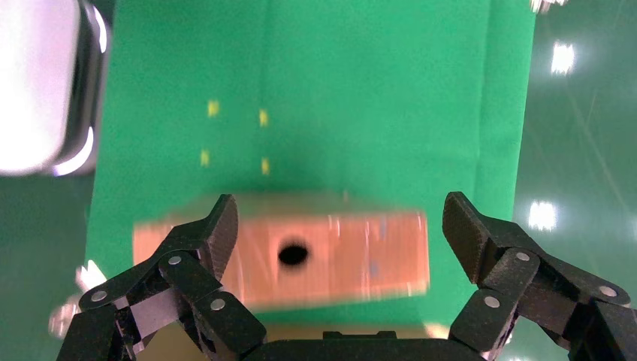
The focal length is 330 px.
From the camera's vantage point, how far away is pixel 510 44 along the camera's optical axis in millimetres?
478

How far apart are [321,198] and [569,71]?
429 mm

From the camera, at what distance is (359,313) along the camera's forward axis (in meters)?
0.46

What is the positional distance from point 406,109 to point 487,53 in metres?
0.15

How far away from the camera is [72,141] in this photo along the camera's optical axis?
15.43 inches

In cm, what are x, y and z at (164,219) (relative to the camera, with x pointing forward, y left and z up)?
(41.2, 19.6, -4.5)

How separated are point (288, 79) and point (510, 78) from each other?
32.7 cm

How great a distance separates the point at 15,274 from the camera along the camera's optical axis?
1.290 ft

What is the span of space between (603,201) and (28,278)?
817mm

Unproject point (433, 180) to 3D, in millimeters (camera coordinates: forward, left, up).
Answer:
(467, -161, 6)

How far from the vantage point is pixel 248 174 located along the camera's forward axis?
42.6 cm

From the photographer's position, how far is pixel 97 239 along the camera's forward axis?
40.2 cm

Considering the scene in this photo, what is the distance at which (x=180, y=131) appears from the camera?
0.41 m

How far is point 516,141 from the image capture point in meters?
0.49

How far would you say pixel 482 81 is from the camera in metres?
0.47

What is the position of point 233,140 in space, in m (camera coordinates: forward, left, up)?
(0.421, 0.111, 0.056)

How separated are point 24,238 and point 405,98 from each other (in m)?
0.52

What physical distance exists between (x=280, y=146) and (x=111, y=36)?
0.24 m
